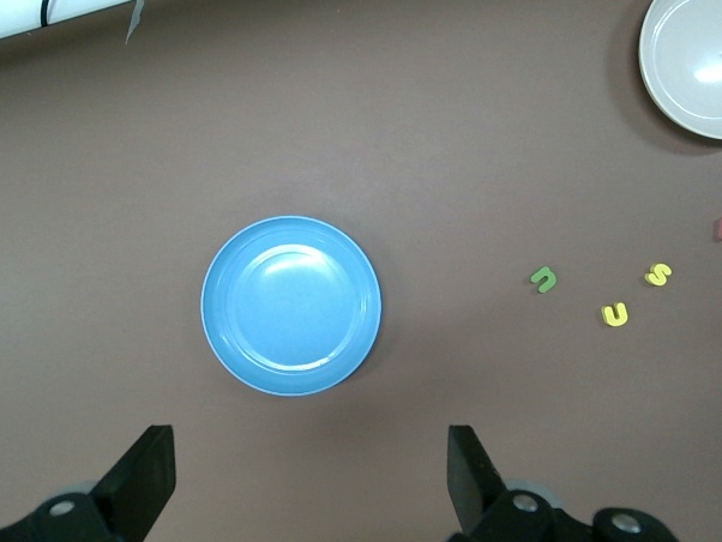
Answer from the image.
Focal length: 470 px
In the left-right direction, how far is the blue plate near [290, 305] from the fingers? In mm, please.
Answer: left 48
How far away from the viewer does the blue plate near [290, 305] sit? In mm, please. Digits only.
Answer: 525
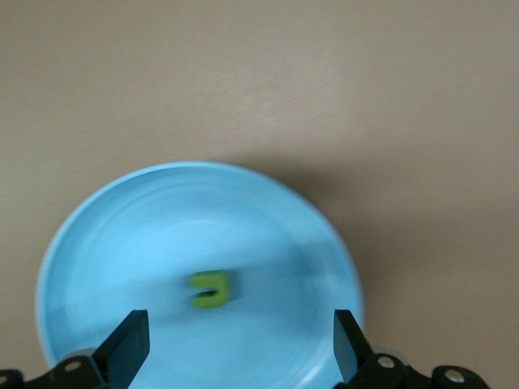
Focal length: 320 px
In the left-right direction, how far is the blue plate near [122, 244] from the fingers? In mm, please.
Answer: left 79
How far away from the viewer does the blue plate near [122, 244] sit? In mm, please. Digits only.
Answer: 201
